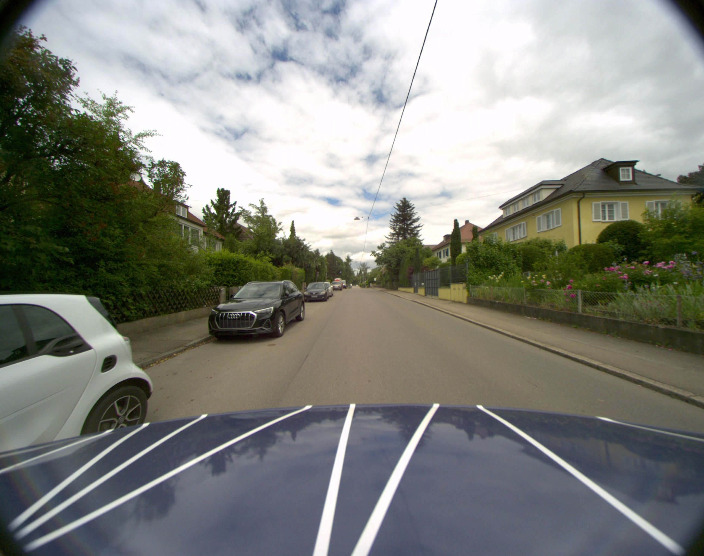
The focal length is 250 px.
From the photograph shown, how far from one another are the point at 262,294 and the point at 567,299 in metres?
10.1

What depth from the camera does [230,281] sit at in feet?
43.3

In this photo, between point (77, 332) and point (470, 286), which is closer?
point (77, 332)

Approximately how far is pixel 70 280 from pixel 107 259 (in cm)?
82

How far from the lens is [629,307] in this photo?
5.72 meters

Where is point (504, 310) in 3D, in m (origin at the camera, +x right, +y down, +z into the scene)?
(5.98, 1.18, 9.77)

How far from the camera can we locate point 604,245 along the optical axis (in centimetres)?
1374

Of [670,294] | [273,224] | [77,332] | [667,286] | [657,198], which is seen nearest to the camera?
[77,332]

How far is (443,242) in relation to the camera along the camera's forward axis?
46.8 m

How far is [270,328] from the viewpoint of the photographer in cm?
640

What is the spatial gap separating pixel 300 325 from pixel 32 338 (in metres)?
7.54

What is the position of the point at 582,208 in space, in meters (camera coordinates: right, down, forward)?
(16.38, -5.12, 17.67)

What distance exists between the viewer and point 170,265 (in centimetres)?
909

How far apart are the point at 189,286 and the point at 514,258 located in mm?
15744

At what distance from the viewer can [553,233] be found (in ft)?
64.2

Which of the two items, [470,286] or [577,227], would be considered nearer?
[470,286]

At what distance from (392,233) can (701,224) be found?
48203 millimetres

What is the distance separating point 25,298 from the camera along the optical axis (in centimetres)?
466

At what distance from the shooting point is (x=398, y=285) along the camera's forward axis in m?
33.5

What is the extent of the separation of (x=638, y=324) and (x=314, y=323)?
880 centimetres

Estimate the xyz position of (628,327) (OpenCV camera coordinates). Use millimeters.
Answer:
(5979, 1014, 5376)

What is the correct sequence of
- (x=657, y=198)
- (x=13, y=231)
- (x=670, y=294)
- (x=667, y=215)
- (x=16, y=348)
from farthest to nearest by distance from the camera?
(x=657, y=198)
(x=667, y=215)
(x=670, y=294)
(x=13, y=231)
(x=16, y=348)

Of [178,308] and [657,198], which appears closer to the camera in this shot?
[178,308]
